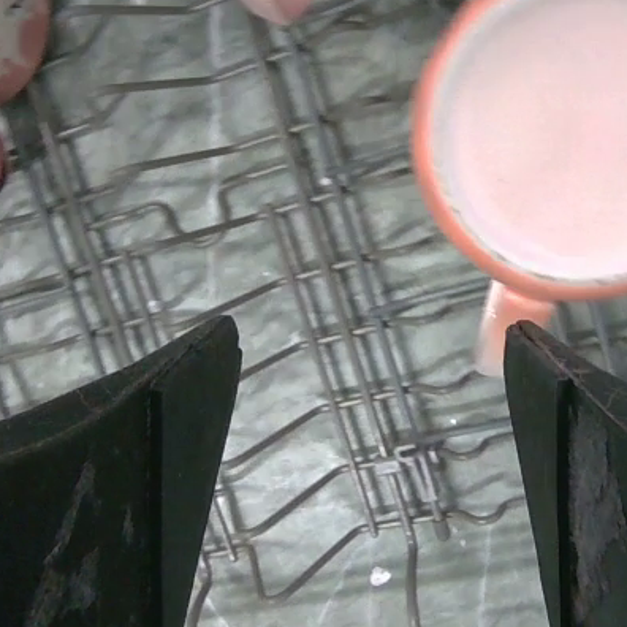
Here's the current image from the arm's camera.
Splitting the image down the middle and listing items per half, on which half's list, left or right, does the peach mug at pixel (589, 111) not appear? left
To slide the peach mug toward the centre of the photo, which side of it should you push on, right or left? right
